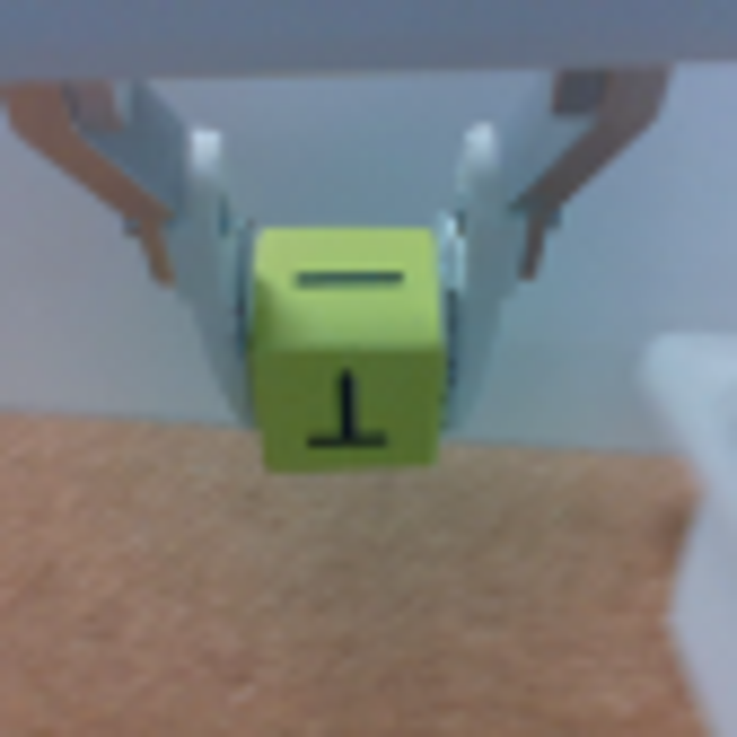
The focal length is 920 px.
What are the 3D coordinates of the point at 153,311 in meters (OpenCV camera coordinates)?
(-0.102, -0.027, 0.421)

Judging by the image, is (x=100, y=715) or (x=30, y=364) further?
(x=30, y=364)

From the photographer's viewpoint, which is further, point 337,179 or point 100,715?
point 337,179

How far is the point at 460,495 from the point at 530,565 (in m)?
0.050

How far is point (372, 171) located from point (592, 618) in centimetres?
21.2

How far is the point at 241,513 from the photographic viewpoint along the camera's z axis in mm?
401

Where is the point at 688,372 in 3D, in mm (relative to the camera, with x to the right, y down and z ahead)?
(125, 1, 371)

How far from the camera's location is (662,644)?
36.4 centimetres

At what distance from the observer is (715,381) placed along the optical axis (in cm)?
36.9

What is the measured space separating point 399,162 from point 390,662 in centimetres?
21.1

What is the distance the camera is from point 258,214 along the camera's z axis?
0.421 m

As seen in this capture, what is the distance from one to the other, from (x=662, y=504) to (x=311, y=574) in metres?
0.172

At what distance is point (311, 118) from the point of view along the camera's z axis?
1.313ft

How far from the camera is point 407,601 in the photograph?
36.9 centimetres

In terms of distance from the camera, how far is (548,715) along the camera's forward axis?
33.1cm

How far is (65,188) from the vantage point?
395 millimetres
